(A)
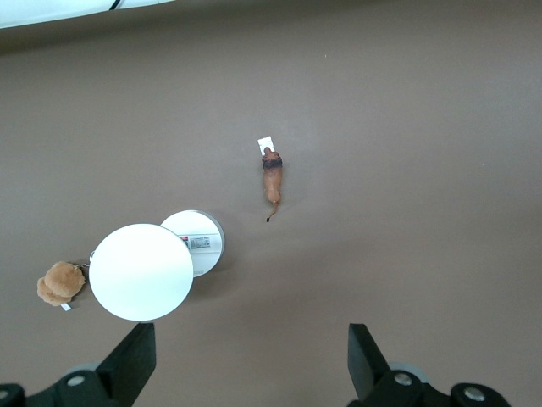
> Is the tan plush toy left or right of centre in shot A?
Left
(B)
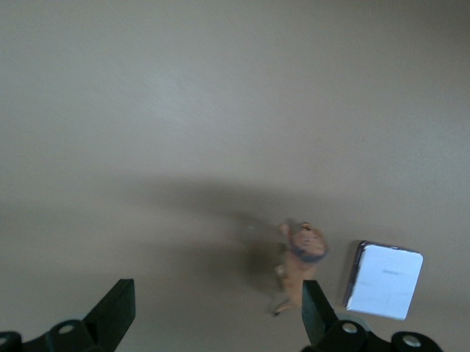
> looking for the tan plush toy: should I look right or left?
Right
